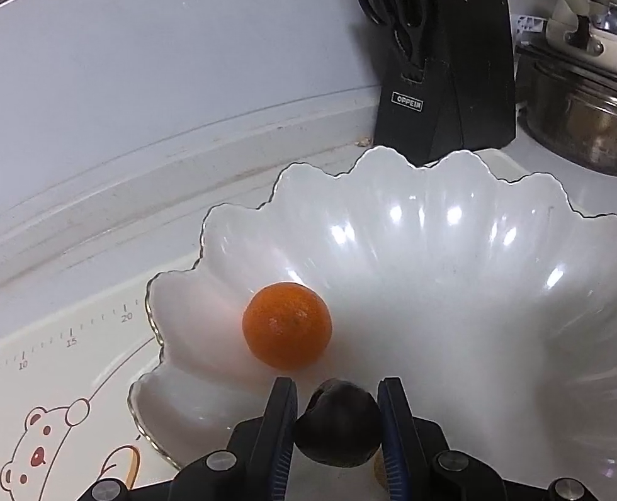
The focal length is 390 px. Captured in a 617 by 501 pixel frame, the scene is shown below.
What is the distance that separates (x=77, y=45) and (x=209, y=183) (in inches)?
7.74

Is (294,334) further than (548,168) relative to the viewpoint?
No

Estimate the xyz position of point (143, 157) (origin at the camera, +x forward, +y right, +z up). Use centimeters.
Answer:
(34.6, -16.1, 9.3)

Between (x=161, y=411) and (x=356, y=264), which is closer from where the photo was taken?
(x=161, y=411)

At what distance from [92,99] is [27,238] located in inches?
5.68

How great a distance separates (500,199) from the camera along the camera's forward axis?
0.816 feet

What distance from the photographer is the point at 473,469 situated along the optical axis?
66 millimetres

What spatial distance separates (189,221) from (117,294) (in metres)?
0.10

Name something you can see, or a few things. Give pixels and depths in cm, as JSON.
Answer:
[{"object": "mat", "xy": [27, 405], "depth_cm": 20.2}, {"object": "dark plum", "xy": [339, 422], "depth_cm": 9.9}, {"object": "scalloped white bowl", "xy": [468, 216], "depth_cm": 25.7}]

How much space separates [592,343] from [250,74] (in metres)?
0.37

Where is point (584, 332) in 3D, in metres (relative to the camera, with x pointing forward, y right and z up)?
(0.193, 0.172, -0.048)

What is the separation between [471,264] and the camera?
0.832 feet

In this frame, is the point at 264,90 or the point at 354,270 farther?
the point at 264,90

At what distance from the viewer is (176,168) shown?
1.179ft

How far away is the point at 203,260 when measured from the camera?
207 millimetres

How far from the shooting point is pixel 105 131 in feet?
1.03

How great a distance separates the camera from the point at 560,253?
224 mm

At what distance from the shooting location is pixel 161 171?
13.89 inches
